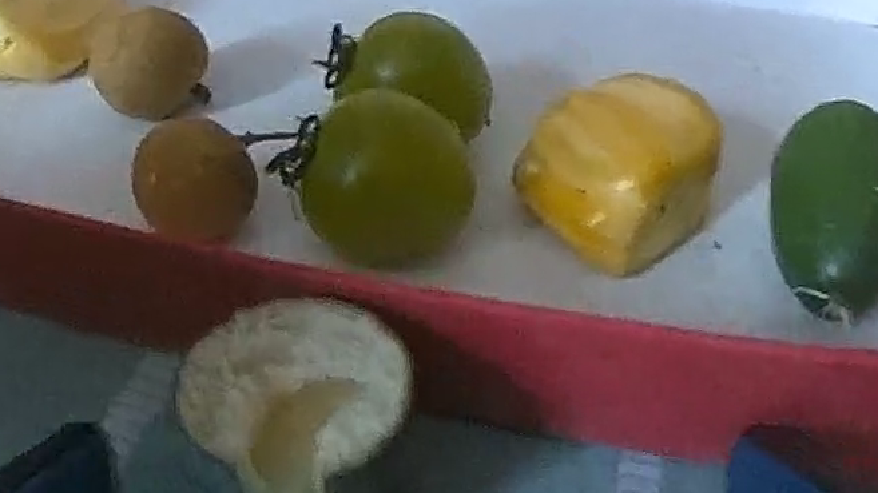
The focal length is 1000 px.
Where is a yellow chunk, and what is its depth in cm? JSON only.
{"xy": [618, 167], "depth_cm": 19.9}
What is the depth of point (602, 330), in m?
0.149
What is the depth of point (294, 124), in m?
0.251
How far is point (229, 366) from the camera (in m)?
0.143
